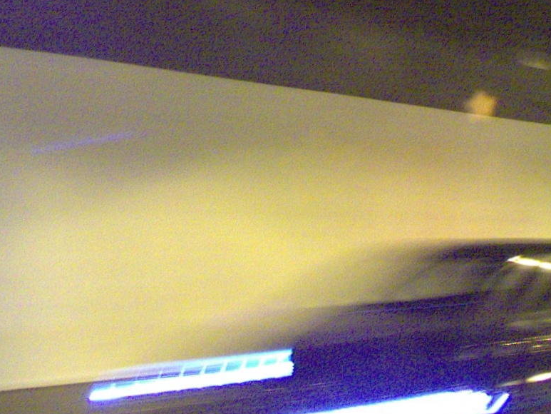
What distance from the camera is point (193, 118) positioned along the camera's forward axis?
6.79 metres

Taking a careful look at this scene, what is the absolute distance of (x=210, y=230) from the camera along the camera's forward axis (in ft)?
22.5

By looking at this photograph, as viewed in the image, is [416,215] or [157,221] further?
[416,215]

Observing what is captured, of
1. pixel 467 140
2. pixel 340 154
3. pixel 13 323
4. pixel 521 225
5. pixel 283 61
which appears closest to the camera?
pixel 13 323

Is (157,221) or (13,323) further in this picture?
(157,221)

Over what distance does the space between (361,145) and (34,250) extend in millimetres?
4038

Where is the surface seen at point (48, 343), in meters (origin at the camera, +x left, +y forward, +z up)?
(1.93, 5.76, -1.12)

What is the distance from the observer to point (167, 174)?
6568 mm

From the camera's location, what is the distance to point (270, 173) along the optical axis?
733 centimetres

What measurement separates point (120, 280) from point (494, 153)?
18.6ft

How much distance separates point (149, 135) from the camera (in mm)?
6448

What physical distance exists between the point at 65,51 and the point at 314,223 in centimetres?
320

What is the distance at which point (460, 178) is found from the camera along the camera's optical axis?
30.4 ft

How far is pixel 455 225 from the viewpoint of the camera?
362 inches

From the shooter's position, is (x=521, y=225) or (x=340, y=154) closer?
(x=340, y=154)

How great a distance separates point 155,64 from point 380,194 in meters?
3.13

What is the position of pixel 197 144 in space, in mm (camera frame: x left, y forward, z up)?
(766, 6810, 582)

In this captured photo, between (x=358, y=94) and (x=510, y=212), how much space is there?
121 inches

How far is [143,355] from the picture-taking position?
20.8 ft

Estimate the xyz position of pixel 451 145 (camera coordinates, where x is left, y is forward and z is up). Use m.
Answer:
(-2.17, 9.17, 0.74)

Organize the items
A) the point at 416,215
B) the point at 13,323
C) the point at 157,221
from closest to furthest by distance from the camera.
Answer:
the point at 13,323 → the point at 157,221 → the point at 416,215

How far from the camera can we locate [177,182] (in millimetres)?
6626

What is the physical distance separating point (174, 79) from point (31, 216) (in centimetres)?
191
